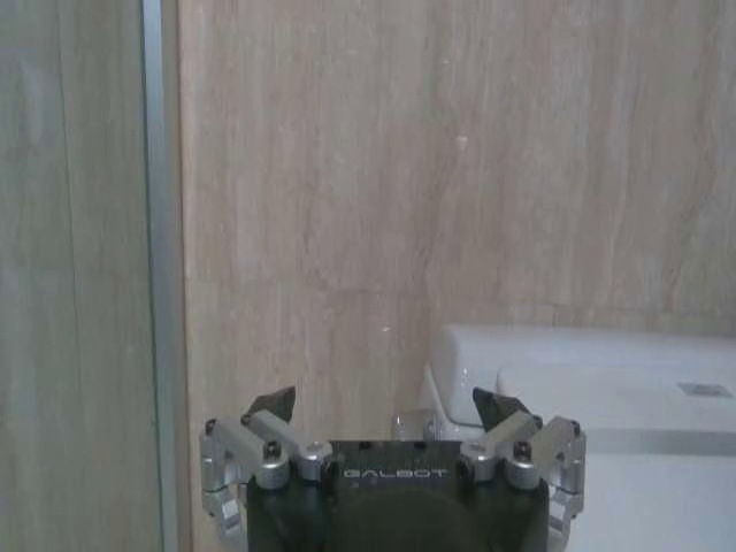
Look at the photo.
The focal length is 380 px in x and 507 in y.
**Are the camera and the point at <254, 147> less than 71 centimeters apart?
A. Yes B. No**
A

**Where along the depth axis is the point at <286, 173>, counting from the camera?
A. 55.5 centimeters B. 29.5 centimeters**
A

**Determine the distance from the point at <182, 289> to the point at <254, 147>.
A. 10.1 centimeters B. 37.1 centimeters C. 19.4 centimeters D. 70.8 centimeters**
C

